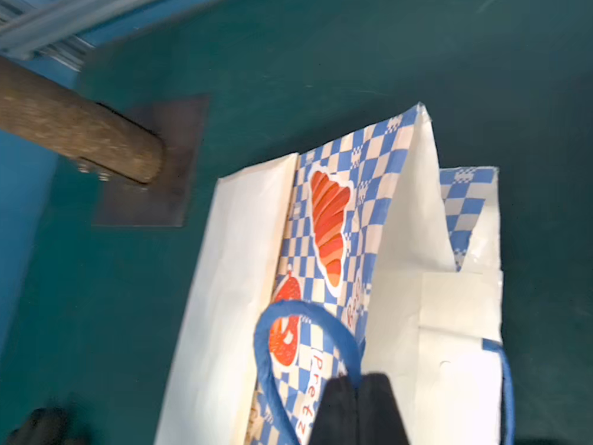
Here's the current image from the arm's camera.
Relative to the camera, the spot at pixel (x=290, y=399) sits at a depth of 11.3 in.
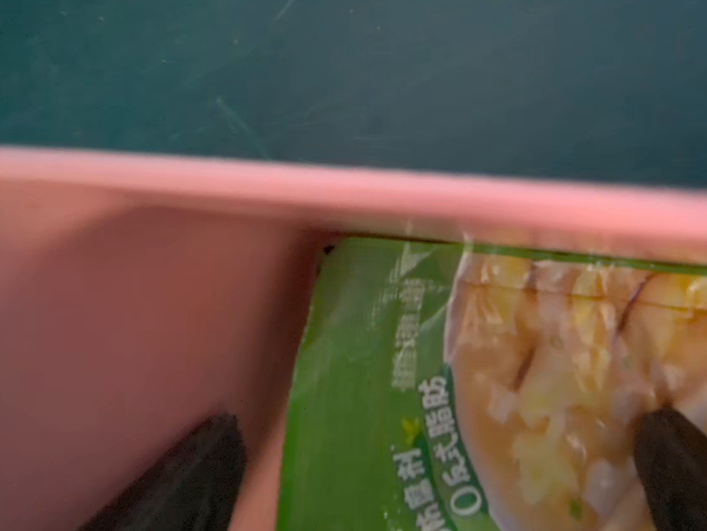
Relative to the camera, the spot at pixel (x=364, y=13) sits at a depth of 5.0 in.
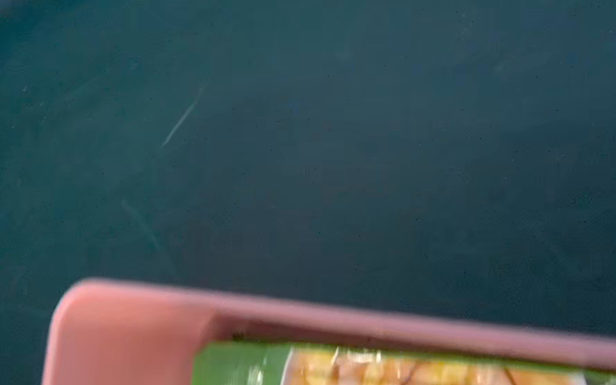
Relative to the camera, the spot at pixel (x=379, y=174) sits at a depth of 7.6 in.
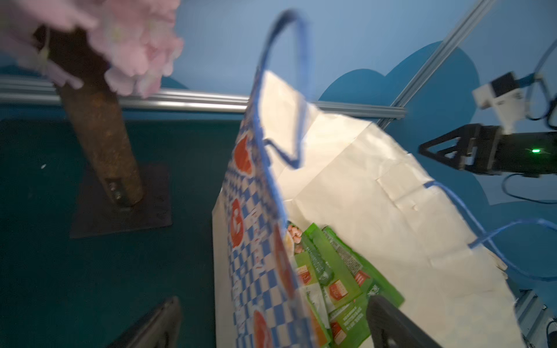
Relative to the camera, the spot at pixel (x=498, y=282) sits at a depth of 9.1 in.
